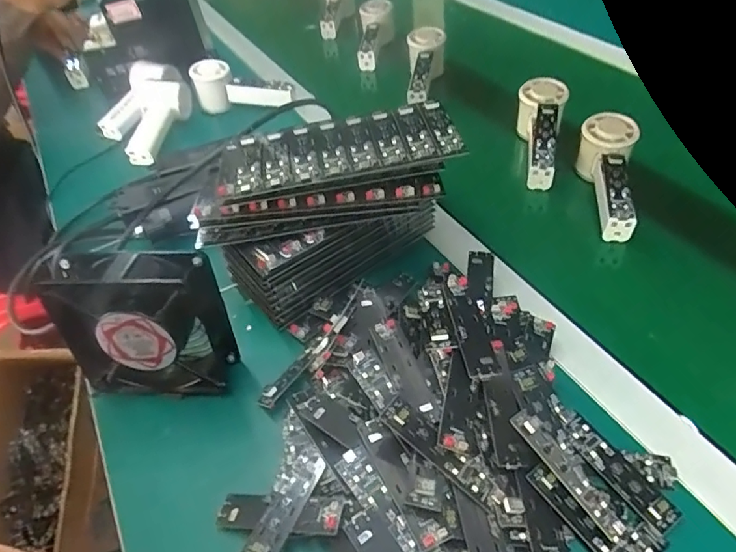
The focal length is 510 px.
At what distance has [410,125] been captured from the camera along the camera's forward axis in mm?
468

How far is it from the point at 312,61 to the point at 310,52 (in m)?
0.023

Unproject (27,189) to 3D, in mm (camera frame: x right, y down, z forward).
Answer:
(-561, -143, 849)

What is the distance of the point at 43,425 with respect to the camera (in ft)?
3.450

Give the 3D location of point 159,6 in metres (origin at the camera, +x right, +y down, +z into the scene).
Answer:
(-0.321, -0.415, 0.793)

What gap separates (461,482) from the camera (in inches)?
13.06

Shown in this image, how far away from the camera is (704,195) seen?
1.004m

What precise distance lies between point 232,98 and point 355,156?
417mm

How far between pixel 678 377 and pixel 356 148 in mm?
995

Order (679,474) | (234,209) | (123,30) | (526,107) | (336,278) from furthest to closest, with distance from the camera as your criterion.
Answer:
(123,30), (526,107), (336,278), (234,209), (679,474)

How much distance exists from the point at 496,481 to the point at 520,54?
1012mm

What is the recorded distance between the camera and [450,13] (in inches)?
41.63

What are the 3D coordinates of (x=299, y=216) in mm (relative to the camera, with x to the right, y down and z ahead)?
(-59, -51, 444)

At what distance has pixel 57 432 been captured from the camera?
1054 mm

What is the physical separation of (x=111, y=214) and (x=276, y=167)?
0.255m

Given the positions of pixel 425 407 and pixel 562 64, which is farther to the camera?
pixel 562 64

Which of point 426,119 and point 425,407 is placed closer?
point 425,407

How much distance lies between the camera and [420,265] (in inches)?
19.84

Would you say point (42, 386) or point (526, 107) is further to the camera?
point (42, 386)

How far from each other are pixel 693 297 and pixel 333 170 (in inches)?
37.41

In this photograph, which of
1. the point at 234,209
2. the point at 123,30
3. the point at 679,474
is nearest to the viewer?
the point at 679,474

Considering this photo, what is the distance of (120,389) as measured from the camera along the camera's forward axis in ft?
1.427

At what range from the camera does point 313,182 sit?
43.3 centimetres
